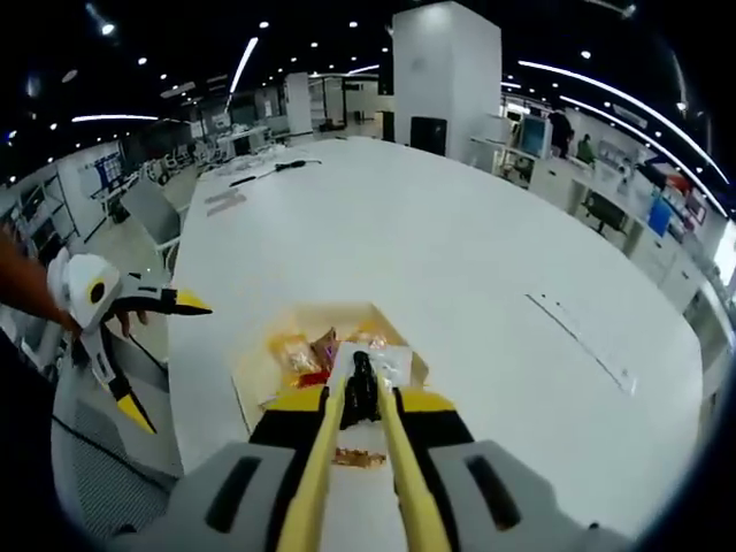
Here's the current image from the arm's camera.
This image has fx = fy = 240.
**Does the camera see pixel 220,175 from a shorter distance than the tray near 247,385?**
Nope.

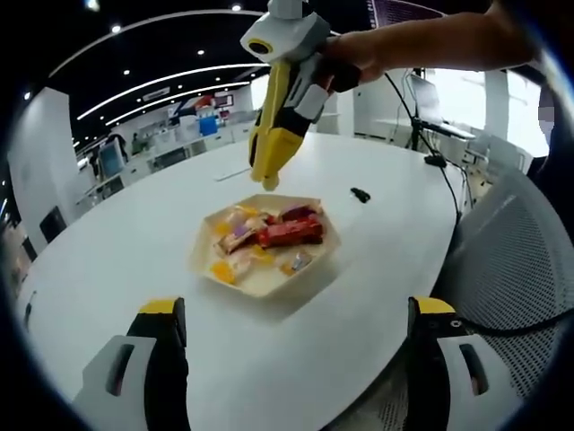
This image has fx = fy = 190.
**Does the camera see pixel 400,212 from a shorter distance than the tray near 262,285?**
Nope.

